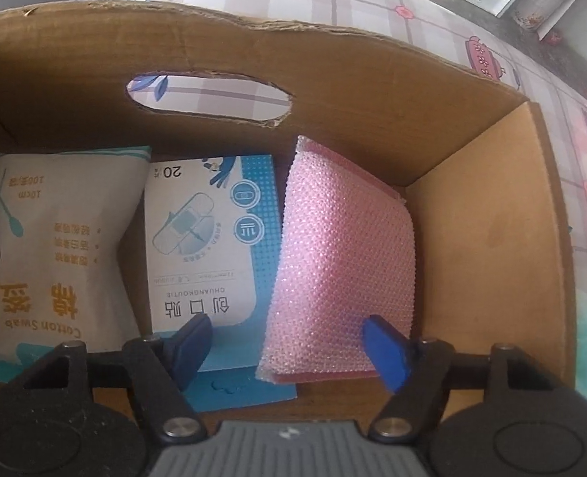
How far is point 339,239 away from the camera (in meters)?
0.148

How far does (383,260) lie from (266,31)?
0.360 feet

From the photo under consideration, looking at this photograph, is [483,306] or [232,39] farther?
[483,306]

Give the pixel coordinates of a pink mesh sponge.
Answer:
(342, 262)

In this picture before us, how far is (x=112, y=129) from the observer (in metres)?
0.168

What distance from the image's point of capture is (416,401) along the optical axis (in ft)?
0.218

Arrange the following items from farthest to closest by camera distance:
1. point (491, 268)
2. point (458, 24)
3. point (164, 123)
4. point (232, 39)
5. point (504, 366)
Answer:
point (458, 24) → point (164, 123) → point (491, 268) → point (232, 39) → point (504, 366)

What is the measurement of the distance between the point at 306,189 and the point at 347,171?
1.00 inches

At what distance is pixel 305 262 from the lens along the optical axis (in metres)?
0.147

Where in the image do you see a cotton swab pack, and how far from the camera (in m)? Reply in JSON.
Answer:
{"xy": [54, 257], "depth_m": 0.133}

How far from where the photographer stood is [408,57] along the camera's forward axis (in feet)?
0.396

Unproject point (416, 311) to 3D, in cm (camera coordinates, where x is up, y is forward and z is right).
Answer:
(-4.2, 19.6, 7.1)

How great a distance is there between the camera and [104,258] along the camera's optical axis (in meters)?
0.149

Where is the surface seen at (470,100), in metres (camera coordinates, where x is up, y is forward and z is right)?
(0.060, 0.134, 0.077)

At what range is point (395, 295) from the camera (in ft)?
0.535

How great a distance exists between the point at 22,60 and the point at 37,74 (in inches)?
0.45

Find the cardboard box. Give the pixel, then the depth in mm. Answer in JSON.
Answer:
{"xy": [491, 219], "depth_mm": 146}

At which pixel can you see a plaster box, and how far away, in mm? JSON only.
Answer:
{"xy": [213, 243], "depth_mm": 161}

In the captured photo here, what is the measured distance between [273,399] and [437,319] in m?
0.096

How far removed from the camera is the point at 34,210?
0.427 feet

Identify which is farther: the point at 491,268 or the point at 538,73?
the point at 538,73
